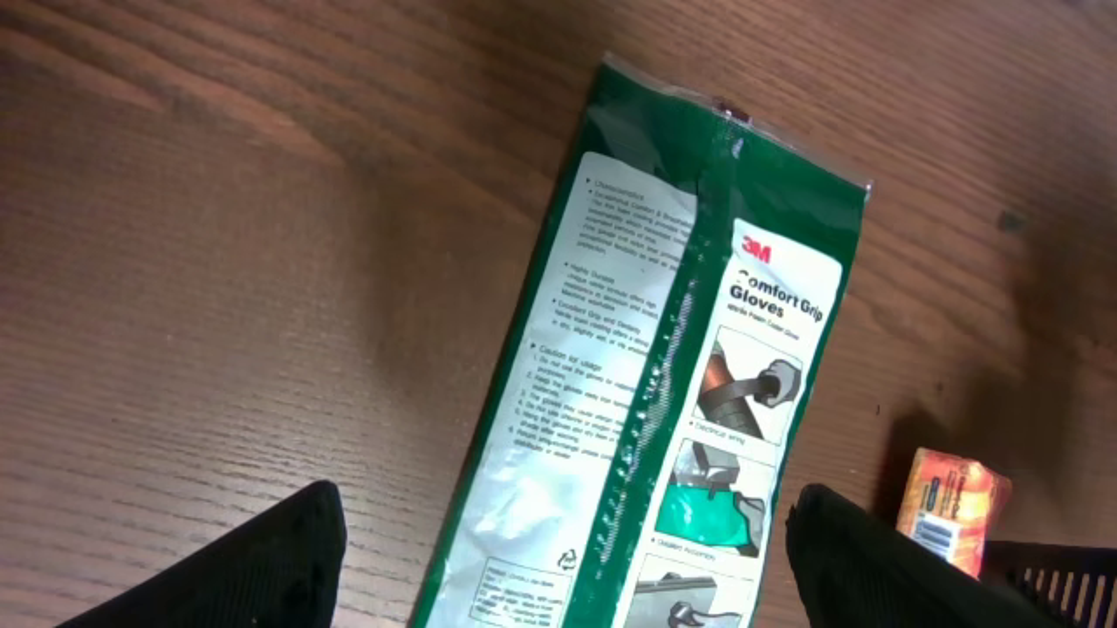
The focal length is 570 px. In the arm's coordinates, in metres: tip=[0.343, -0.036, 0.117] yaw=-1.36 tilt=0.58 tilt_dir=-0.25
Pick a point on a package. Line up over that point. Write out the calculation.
Package: at (606, 532)
Spot straight below the gripper: (465, 420)
Offset right in the image ≈ 0.052 m
Offset up in the image ≈ -0.042 m
Image right, in the arm's axes = (cos(yaw), sin(yaw)) = (cos(-1.36), sin(-1.36)) = (0.209, -0.978)
Image up, in the arm's axes = (-sin(yaw), cos(yaw)) = (0.978, 0.209)
Move = offset right · image right + offset up · image up = 0.052 · (0.209, -0.978) + (-0.042) · (0.978, 0.209) = (-0.030, -0.060) m
New position = tip + move = (0.343, -0.036) + (-0.030, -0.060) = (0.313, -0.096) m
Distance to move = √((-0.030)² + (-0.060)²) = 0.067 m
Lined up already (within 0.02 m)? 0.067 ≥ 0.02, so no
